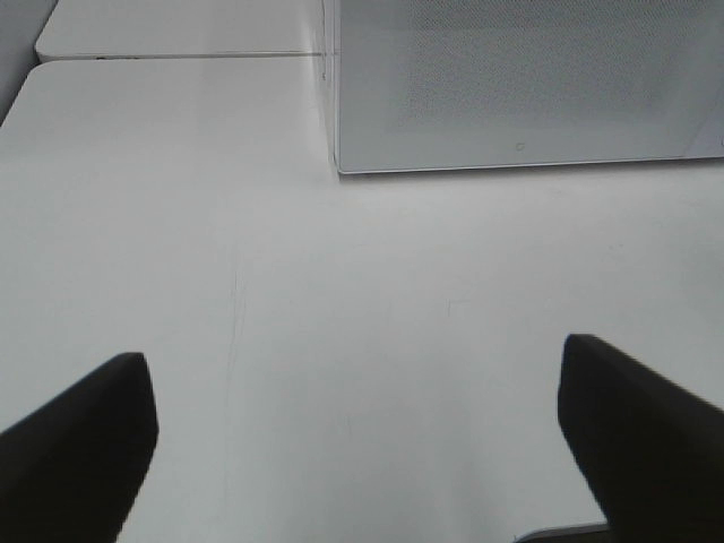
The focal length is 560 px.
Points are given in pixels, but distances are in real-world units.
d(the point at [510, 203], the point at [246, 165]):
0.264 m
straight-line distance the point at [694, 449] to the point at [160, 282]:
0.442 m
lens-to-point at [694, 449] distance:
0.078 m
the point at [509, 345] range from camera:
0.431 m
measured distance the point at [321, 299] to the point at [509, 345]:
0.152 m
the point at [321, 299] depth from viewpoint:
0.457 m
